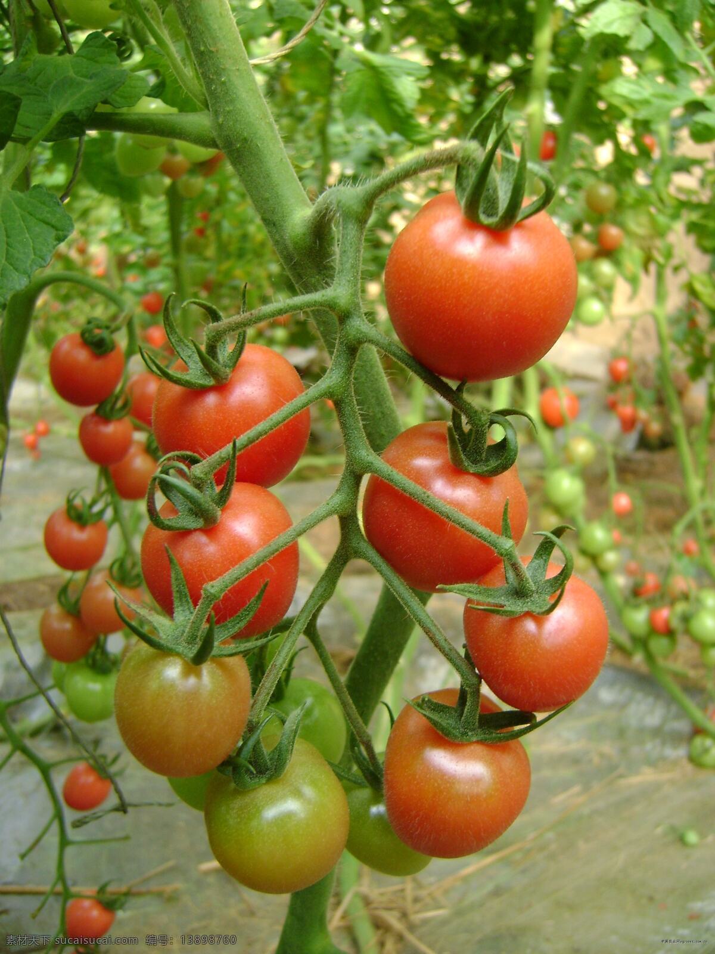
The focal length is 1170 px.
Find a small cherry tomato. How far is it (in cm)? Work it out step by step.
Position in the image: (84, 371)
Edges: (50, 359), (118, 383)
Size in pixels = √((118 - 50)² + (383 - 359)²) = 72 px
True size ≈ 2.3 cm
Distance from the camera = focal length · true size / size in pixels = 1170 · 2.3 / 72 = 37.4 cm
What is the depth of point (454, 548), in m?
0.234
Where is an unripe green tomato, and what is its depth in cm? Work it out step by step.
Position in the image: (379, 837)
Edges: (348, 793), (406, 875)
Size in pixels = √((406 - 348)² + (875 - 793)²) = 100 px
True size ≈ 2.3 cm
Distance from the camera = focal length · true size / size in pixels = 1170 · 2.3 / 100 = 26.9 cm
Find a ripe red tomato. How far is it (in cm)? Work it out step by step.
Position in the image: (478, 291)
Edges: (386, 279), (573, 304)
Size in pixels = √((573 - 386)² + (304 - 279)²) = 189 px
True size ≈ 3.5 cm
Distance from the camera = focal length · true size / size in pixels = 1170 · 3.5 / 189 = 21.7 cm
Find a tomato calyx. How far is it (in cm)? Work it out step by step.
Position in the image: (500, 182)
Edges: (495, 100), (503, 230)
Size in pixels = √((503 - 495)² + (230 - 100)²) = 130 px
True size ≈ 2.3 cm
Distance from the camera = focal length · true size / size in pixels = 1170 · 2.3 / 130 = 20.7 cm
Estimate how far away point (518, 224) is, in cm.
21.6
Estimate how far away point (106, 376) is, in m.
0.379
